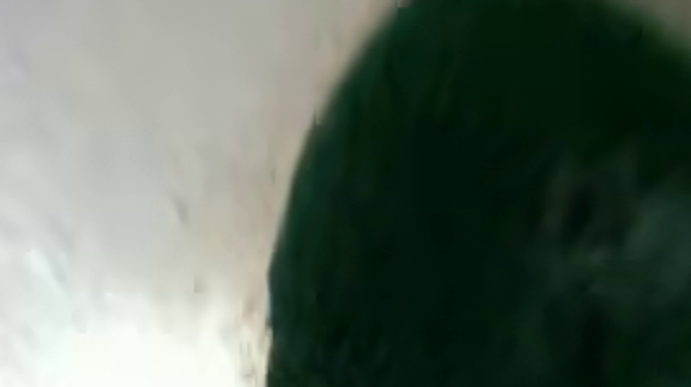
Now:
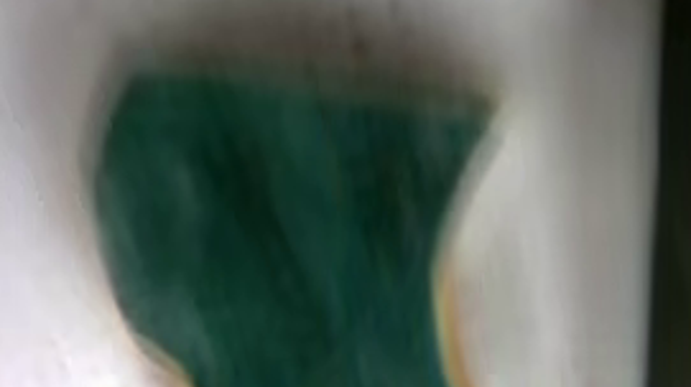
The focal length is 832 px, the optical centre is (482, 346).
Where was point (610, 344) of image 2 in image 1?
out of view
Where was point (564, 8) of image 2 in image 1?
out of view
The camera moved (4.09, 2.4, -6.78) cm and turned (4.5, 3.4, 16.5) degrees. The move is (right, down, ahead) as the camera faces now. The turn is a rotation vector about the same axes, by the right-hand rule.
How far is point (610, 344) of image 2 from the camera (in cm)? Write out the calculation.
Same point in image 1: out of view, so can't triangulate
Estimated depth ~ 17.2 cm
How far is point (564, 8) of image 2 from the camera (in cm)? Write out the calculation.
Same point in image 1: out of view, so can't triangulate
Estimated depth ~ 15.3 cm
